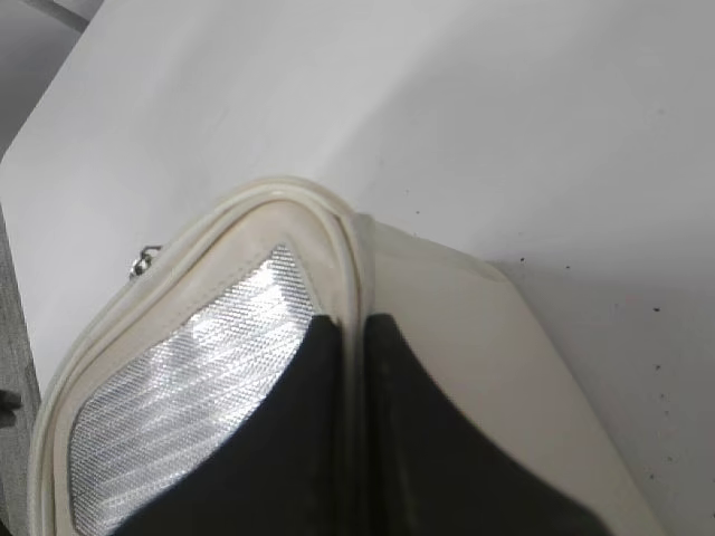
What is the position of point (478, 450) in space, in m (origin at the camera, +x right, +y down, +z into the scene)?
(0.015, 0.026, 0.071)

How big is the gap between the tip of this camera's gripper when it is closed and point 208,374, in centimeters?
4.5

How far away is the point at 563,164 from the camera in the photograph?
221mm

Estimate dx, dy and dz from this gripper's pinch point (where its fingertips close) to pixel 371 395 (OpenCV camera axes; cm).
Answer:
(0.3, 0.0, -2.7)

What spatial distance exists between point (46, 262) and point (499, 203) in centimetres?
40.6

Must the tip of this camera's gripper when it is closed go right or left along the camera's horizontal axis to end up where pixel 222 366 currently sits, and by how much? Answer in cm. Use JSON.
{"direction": "left", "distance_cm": 3.4}

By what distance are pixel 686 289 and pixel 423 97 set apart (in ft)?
0.458

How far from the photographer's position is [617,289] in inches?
8.05

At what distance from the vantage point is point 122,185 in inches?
16.33

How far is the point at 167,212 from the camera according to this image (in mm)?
378

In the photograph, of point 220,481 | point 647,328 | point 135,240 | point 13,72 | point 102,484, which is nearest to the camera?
point 220,481

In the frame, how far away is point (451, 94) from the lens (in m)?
0.255

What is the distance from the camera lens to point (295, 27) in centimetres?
32.3

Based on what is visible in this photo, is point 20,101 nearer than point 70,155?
No

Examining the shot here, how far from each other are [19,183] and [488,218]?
1.561ft

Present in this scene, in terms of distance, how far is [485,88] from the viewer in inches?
9.65

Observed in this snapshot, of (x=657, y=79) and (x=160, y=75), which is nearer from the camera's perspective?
(x=657, y=79)

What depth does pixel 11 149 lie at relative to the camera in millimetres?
543

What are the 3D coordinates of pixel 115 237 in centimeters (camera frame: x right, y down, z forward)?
(-18.3, -0.8, 41.2)

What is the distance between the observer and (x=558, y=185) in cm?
22.2

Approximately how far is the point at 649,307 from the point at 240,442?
0.172m

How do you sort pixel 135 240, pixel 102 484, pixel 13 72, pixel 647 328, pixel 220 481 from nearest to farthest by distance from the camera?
pixel 220 481 → pixel 102 484 → pixel 647 328 → pixel 135 240 → pixel 13 72

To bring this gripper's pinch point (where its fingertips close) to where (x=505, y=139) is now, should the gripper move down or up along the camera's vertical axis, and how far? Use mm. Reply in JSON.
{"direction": "up", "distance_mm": 72}

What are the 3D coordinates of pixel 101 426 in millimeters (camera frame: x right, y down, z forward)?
(-74, 51, 158)

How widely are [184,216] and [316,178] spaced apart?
11.5 cm
